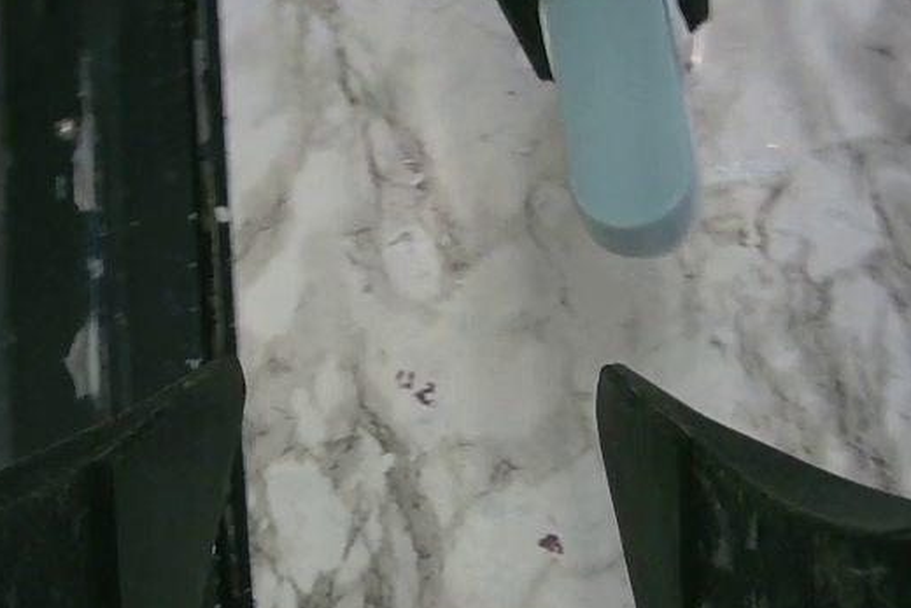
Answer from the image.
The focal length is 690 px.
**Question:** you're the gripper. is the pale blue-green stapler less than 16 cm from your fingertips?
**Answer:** yes

